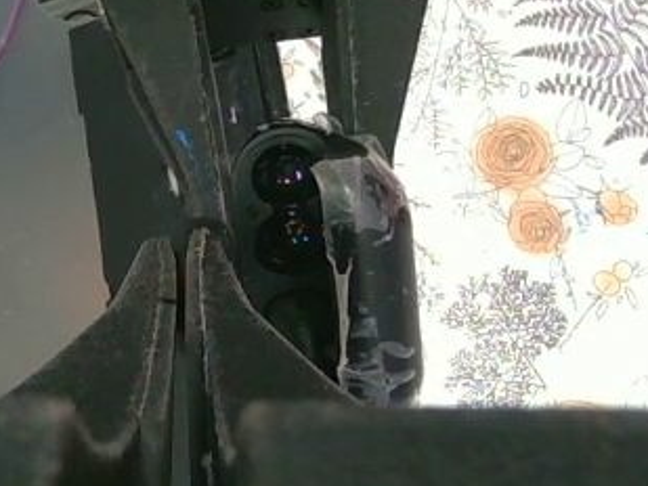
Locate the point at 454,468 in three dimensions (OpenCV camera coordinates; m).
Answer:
(0.005, 0.009, 0.035)

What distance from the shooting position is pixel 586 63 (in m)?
0.455

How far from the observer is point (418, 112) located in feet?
1.545

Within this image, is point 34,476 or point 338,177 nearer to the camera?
point 34,476

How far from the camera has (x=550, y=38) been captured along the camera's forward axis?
461 millimetres

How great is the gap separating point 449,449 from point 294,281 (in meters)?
0.145

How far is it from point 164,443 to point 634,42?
43.9 cm

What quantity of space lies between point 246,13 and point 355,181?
0.070 meters

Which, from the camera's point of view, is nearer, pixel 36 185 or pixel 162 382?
pixel 162 382

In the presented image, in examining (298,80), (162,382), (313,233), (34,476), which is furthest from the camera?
(298,80)

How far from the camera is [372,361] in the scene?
16.2 cm

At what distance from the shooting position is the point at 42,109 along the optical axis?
52.9 cm

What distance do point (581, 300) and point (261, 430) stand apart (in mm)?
419

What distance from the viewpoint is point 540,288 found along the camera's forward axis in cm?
44.2

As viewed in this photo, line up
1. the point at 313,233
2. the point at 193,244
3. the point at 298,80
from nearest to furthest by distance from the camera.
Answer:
the point at 193,244, the point at 313,233, the point at 298,80

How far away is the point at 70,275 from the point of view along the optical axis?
504mm

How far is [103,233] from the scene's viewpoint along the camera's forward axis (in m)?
0.502

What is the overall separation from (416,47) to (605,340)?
30.2cm

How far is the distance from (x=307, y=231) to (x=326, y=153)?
0.75 inches

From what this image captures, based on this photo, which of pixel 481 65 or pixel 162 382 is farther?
pixel 481 65

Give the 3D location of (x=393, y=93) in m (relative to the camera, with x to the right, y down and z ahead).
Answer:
(0.014, -0.031, 0.170)

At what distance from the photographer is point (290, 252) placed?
18.0 centimetres

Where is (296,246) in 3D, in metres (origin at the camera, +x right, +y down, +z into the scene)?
(-0.006, 0.000, 0.180)
